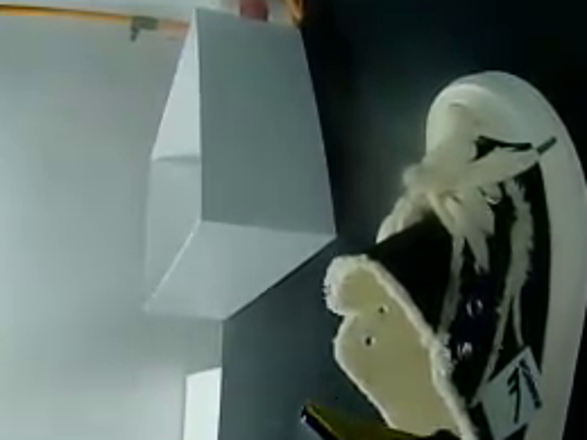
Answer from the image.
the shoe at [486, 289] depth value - 0.7 feet
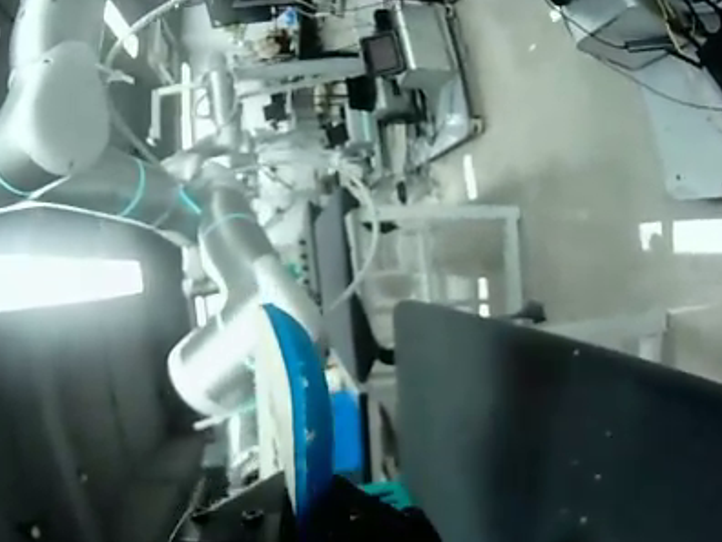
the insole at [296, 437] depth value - 0.3 feet
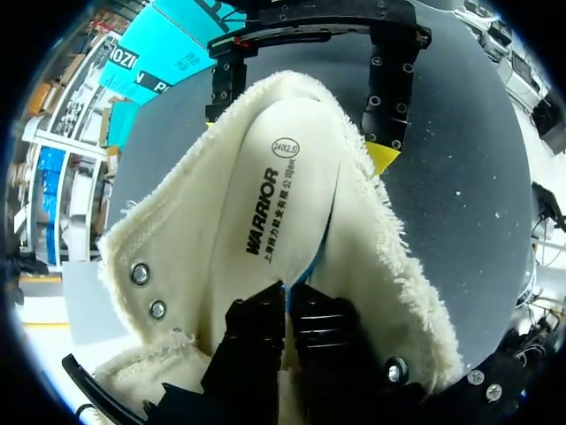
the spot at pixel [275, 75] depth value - 0.3 feet
